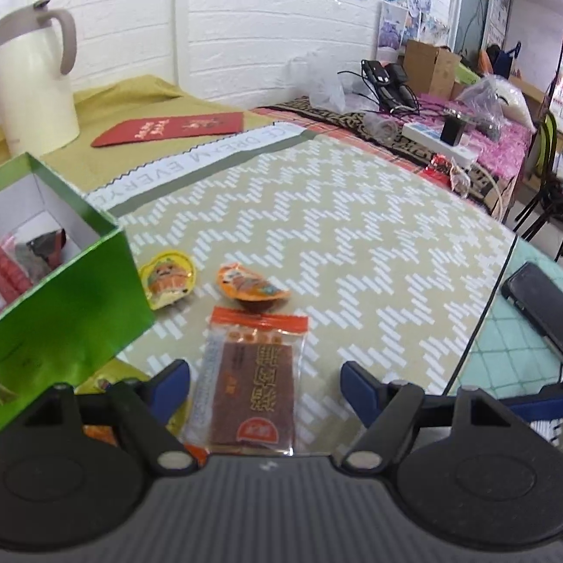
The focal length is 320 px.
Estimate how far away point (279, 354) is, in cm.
16.4
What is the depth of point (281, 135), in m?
0.379
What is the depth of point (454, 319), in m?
0.190
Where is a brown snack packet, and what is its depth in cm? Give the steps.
Position in the image: (250, 381)
Opposite edges: (197, 376), (296, 389)
Size in pixels = √((296 − 197)² + (389 − 376)²) = 100 px
Physical size ≈ 5.0 cm
Distance = focal length × physical size / size in pixels = 320 × 5.0 / 100 = 16.0 cm
